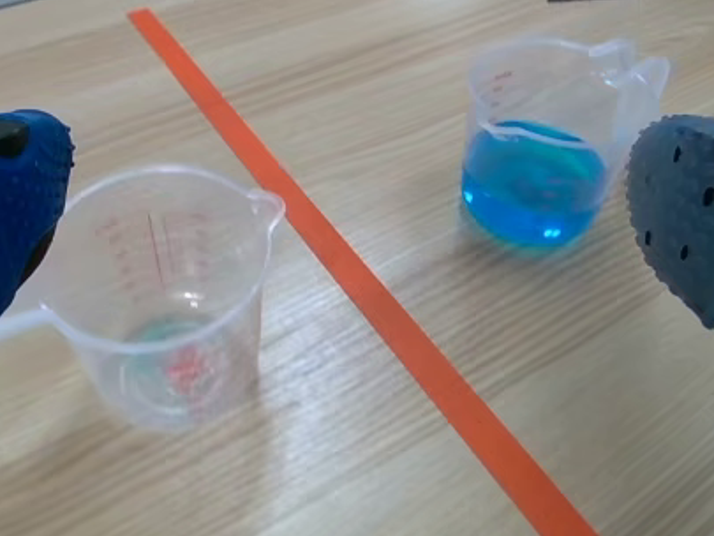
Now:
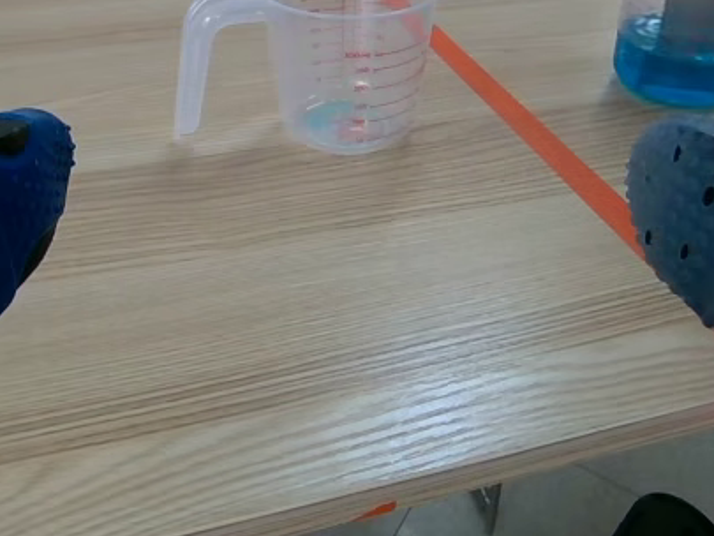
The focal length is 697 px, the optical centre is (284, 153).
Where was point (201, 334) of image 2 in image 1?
out of view
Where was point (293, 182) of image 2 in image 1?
[127, 491]
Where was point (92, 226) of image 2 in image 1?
out of view
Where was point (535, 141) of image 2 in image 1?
[396, 340]
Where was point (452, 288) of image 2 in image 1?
out of view
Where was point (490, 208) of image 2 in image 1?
[364, 479]
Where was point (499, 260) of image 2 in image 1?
out of view
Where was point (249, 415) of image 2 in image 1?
out of view
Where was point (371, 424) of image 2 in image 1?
out of view
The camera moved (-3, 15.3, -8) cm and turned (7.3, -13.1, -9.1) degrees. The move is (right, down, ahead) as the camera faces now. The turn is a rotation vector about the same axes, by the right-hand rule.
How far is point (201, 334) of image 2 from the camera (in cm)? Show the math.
In image 1: out of view, so can't triangulate
Depth ≈ 27.1 cm
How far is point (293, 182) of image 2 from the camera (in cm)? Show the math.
In image 1: (127, 491)
Lens distortion: small
Corrected for the turn = (127, 491) rotated by (-7.3, 13.1, 9.1) degrees = (223, 576)
Parallax in y = 576 - 182 = 394 px
Pixels from centre = 576 - 153 = 423 px
Depth = (focal length * move down - pixels from centre * move ahead) / parallax = (697 * 15.3 - 423 * (-8)) / 394 = (10664.1 - (-3384)) / 394 = 14048.1 / 394 = 35.7 cm
